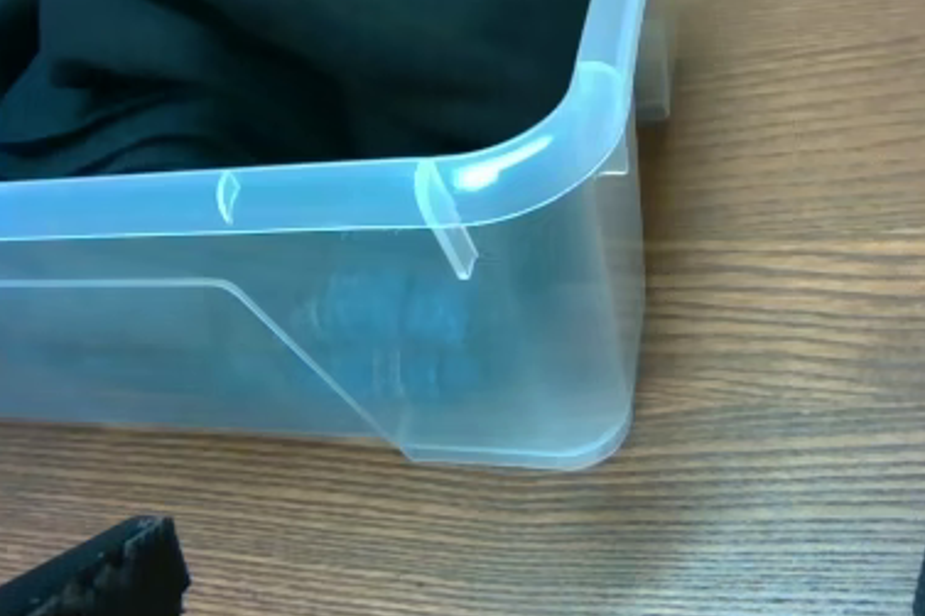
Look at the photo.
Prompt: Give the distance from the end effector fingertips to the black garment located at column 315, row 6. Report lengths in cm. Digits only.
Response: 15.3

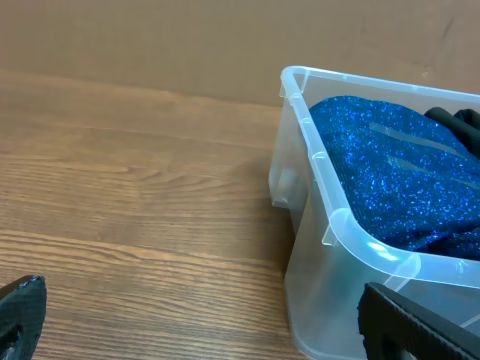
Prompt: Give the distance from the end effector fingertips to the blue fabric located at column 400, row 170. Report lengths in cm. Digits only.
Response: 19.3

